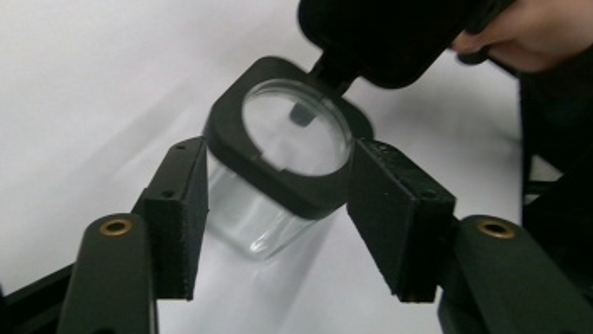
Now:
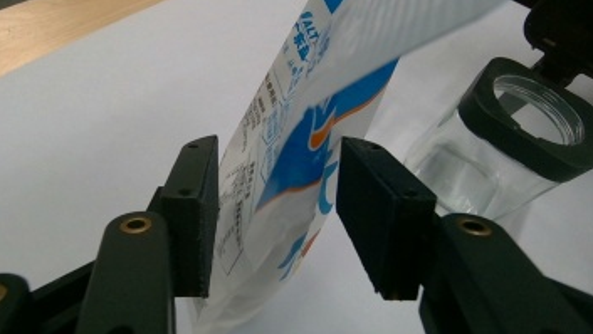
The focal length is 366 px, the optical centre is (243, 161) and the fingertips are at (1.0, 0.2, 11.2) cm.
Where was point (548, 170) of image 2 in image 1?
[300, 209]
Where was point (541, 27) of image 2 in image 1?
[316, 20]
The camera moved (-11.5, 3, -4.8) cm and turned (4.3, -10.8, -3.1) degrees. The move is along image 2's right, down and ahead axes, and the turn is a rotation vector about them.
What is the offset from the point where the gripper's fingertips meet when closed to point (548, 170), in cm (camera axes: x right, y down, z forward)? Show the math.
Same point in image 1: (300, 209)
Lens distortion: small
Corrected for the turn = (300, 209) rotated by (-4.3, 10.8, 3.1) degrees = (371, 246)
Disparity in x = 371 - 548 = -177 px
Pixels from centre = 371 - 243 = 128 px
Depth = (focal length × move right - pixels from centre × move ahead) / disparity = (366 × (-11.5) - 128 × (-4.8)) / (-177) = (-4209 - (-614.4)) / (-177) = -3594.6 / (-177) = 20.3 cm
Right of the camera ≈ 17.1 cm
Down from the camera ≈ 0.5 cm
From the fingertips = (right, down, depth) - fingertips = (17.1, 0.5, 20.3) - (1.0, 0.2, 11.2) = (16.1, 0.3, 9.1) cm
Between the fingers? no
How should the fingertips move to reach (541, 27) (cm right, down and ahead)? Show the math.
Same point in image 1: (316, 20)
Lens distortion: small
Corrected for the turn = (316, 20) rotated by (-4.3, 10.8, 3.1) degrees = (396, 50)
Disparity in x = 396 - 541 = -145 px
Pixels from centre = 396 - 243 = 153 px
Depth = (focal length × move right - pixels from centre × move ahead) / disparity = (366 × (-11.5) - 153 × (-4.8)) / (-145) = (-4209 - (-734.4)) / (-145) = -3474.6 / (-145) = 24.0 cm
Right of the camera ≈ 19.8 cm
Down from the camera ≈ -8.9 cm
From the fingertips = (right, down, depth) - fingertips = (19.8, -8.9, 24.0) - (1.0, 0.2, 11.2) = (18.8, -9.1, 12.8) cm
Between the fingers? no
